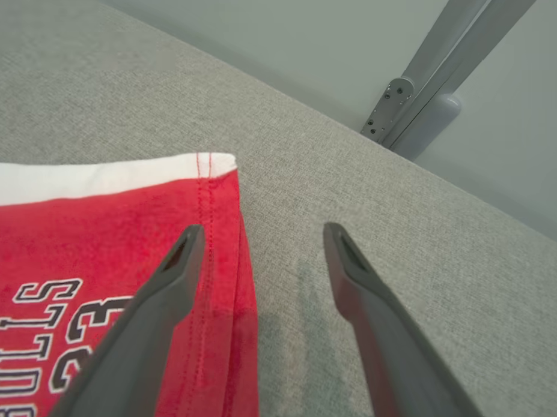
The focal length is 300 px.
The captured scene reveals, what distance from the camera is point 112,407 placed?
0.051 m

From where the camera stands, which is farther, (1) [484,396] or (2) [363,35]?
(2) [363,35]

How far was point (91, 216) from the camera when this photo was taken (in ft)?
0.438

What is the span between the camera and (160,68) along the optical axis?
203 millimetres

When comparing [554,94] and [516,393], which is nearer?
[516,393]

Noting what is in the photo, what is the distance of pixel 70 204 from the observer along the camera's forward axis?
0.136 m

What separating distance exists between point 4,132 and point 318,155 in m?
0.186

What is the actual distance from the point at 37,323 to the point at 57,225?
0.142ft

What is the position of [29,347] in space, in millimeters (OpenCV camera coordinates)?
(-95, 54, 103)

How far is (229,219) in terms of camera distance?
15.1 cm

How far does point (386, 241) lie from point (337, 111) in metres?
0.396

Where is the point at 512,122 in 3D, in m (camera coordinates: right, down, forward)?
(0.307, -0.113, 0.406)

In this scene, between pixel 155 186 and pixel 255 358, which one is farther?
pixel 155 186

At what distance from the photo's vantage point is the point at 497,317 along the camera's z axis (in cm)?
16.8

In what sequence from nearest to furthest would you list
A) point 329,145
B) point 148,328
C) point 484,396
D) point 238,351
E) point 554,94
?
point 148,328
point 238,351
point 484,396
point 329,145
point 554,94

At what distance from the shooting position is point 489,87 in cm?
38.8

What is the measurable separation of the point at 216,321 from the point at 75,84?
0.563 feet

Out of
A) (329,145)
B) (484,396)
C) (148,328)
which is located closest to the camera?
(148,328)

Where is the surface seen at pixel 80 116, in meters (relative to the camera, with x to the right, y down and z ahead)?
(-0.118, -0.055, 0.166)

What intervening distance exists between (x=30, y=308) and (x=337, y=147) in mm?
189

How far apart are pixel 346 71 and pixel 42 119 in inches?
16.14

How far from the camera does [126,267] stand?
0.126m

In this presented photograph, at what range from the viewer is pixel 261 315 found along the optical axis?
5.44 inches
